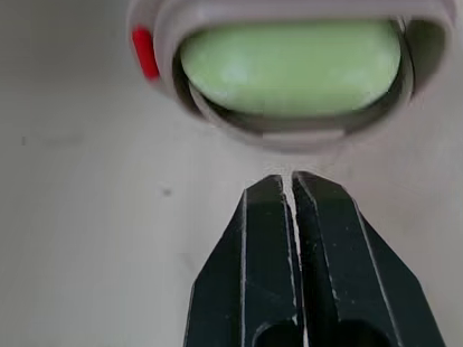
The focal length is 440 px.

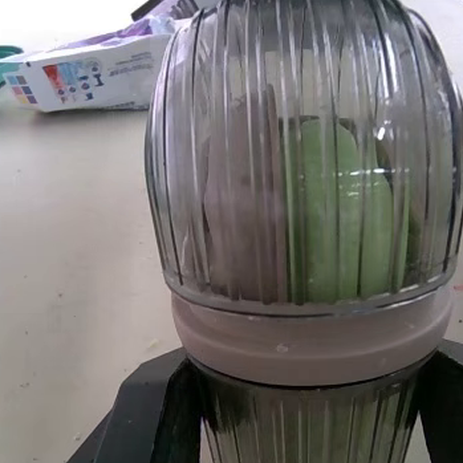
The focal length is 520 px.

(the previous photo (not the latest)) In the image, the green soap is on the right.
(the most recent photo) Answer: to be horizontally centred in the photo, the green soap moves left.
